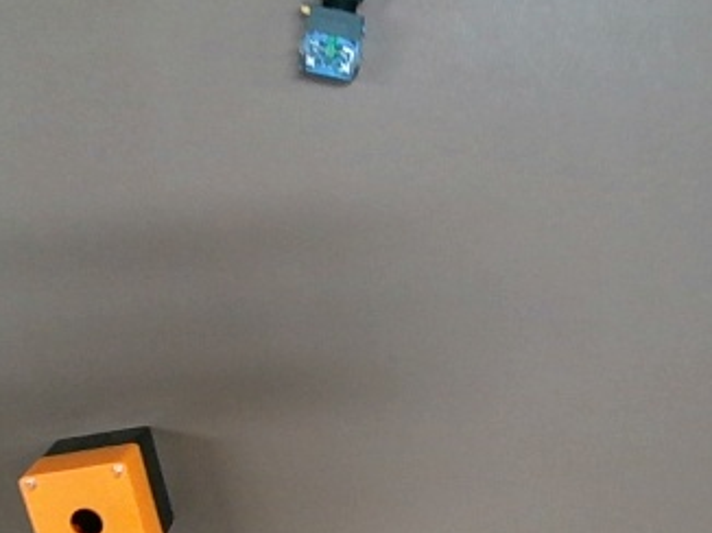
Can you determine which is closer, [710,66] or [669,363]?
[710,66]

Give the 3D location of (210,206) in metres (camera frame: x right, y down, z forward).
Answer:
(-0.095, -0.039, 0.561)

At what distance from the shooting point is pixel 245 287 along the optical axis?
571 mm

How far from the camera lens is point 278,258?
0.566 m

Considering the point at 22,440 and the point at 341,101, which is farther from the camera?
the point at 22,440

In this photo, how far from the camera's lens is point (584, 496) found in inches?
23.31

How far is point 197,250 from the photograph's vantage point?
1.861 feet

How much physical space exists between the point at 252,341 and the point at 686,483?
324mm

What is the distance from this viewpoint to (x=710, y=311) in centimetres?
56.3

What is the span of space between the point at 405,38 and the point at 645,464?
0.334 metres

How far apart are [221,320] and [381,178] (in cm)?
14.4

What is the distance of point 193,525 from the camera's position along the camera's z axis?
60.7 centimetres

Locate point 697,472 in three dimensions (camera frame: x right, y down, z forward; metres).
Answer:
(0.244, 0.147, 0.586)

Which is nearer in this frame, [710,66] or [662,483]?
[710,66]

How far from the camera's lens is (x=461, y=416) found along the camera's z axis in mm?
584

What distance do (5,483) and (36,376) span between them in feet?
0.288

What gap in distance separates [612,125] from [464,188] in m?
0.102

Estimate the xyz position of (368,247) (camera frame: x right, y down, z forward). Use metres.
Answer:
(0.008, -0.011, 0.563)

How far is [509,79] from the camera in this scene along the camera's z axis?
53.9 cm

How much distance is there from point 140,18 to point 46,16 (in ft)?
0.194

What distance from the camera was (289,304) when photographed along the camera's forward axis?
572mm
